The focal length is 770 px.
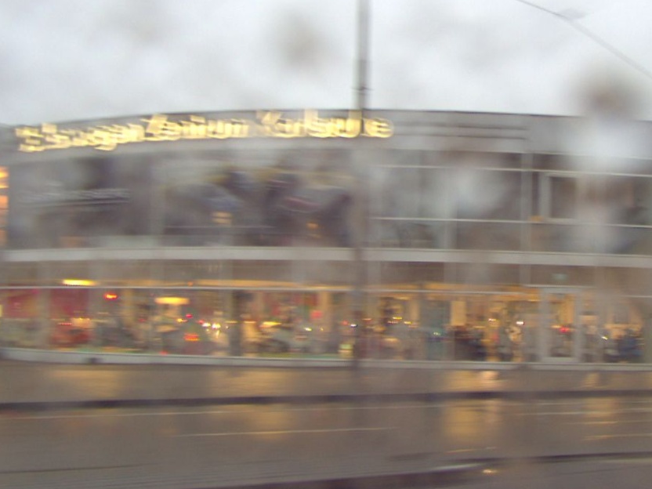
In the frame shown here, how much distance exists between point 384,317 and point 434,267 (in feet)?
7.87

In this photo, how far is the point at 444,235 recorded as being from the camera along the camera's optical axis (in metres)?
22.2

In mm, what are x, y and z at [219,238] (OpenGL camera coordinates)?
(-3081, 129, -23335)

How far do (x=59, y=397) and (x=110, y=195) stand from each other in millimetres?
10774

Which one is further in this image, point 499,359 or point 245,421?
point 499,359

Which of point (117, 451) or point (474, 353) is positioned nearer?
point (117, 451)

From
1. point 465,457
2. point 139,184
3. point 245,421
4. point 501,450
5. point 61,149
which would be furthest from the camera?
point 61,149

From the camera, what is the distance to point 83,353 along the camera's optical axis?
2438 centimetres

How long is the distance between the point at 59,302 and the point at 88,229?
33.7 ft

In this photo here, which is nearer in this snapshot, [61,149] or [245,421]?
[245,421]

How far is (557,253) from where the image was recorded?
22.0 metres

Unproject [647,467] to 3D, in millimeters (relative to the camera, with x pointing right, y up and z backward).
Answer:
(3182, -2111, -7229)

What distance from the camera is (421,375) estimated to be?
71.6 ft

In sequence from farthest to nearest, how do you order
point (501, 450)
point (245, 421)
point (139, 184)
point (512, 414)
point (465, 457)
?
point (139, 184) → point (512, 414) → point (245, 421) → point (501, 450) → point (465, 457)

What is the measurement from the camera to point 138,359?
23.1 metres

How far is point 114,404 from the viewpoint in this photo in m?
14.4

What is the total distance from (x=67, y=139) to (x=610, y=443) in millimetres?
20644

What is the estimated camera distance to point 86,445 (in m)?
8.86

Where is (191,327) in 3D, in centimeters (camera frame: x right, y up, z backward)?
(-411, -249, -2430)

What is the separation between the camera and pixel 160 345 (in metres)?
25.0

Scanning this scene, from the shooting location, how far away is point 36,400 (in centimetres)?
1444

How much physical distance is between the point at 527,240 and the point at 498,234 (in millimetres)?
898

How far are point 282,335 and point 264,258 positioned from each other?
7.89 ft
